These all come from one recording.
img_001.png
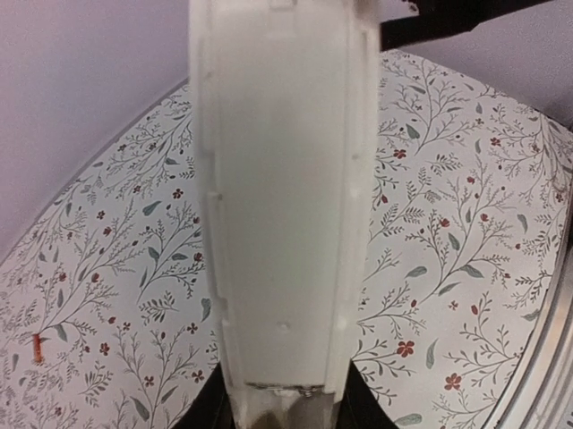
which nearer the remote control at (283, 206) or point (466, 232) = The remote control at (283, 206)
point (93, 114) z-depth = 49.0 cm
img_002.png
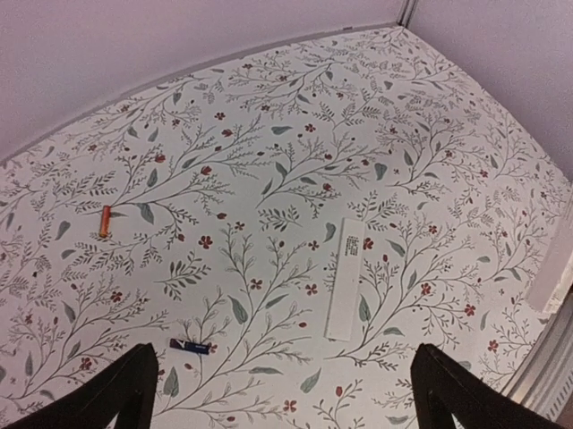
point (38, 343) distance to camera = 26.5 cm
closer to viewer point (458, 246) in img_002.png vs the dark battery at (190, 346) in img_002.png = The dark battery at (190, 346) in img_002.png
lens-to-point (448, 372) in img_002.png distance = 7.1 cm
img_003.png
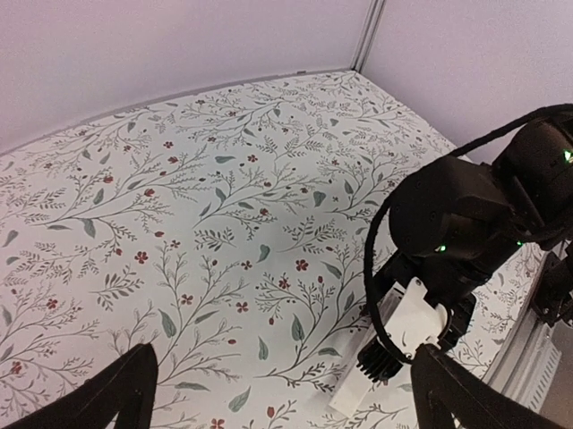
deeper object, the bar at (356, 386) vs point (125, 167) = Point (125, 167)
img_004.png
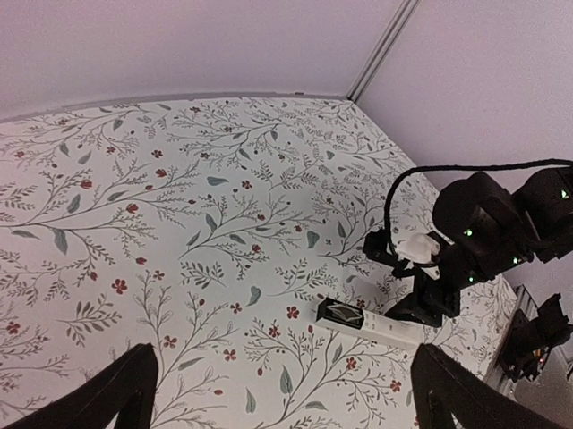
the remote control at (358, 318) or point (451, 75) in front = The remote control at (358, 318)
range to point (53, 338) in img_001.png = 32.4 cm
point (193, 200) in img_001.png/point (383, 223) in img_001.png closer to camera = Point (383, 223) in img_001.png
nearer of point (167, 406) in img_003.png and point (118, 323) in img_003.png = Point (167, 406) in img_003.png
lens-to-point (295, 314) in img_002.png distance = 32.1 cm
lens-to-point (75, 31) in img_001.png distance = 37.8 cm
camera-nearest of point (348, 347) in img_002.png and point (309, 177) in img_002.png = Point (348, 347) in img_002.png
